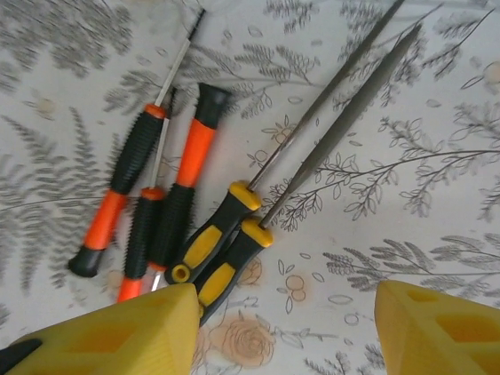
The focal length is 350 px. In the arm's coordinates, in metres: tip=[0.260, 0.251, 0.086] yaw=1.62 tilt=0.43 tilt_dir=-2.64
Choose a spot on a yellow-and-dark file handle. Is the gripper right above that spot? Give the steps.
Yellow-and-dark file handle: at (242, 202)
Where the gripper would land: (315, 234)
Offset right in the image ≈ -0.032 m
Offset up in the image ≈ 0.017 m
Image right, in the arm's axes = (cos(yaw), sin(yaw)) = (cos(1.62), sin(1.62)) = (-0.049, 0.999)
Image up, in the arm's axes = (-sin(yaw), cos(yaw)) = (-0.999, -0.049)
Move = offset right × image right + offset up × image up = -0.032 × (-0.049, 0.999) + 0.017 × (-0.999, -0.049) = (-0.015, -0.033) m
Goal = tip + move = (0.260, 0.251) + (-0.015, -0.033) = (0.245, 0.218) m
Length of the move = √((-0.015)² + (-0.033)²) = 0.036 m
Lined up (within 0.02 m)? 0.036 ≥ 0.02, so no
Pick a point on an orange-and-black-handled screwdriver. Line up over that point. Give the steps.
Orange-and-black-handled screwdriver: at (149, 204)
Where the gripper would land: (315, 234)
Offset right in the image ≈ -0.078 m
Offset up in the image ≈ 0.015 m
Image right, in the arm's axes = (cos(yaw), sin(yaw)) = (cos(1.62), sin(1.62)) = (-0.049, 0.999)
Image up, in the arm's axes = (-sin(yaw), cos(yaw)) = (-0.999, -0.049)
Move = offset right × image right + offset up × image up = -0.078 × (-0.049, 0.999) + 0.015 × (-0.999, -0.049) = (-0.011, -0.079) m
Goal = tip + move = (0.260, 0.251) + (-0.011, -0.079) = (0.249, 0.172) m
Length of the move = √((-0.011)² + (-0.079)²) = 0.080 m
Lined up already (within 0.02 m)? 0.080 ≥ 0.02, so no
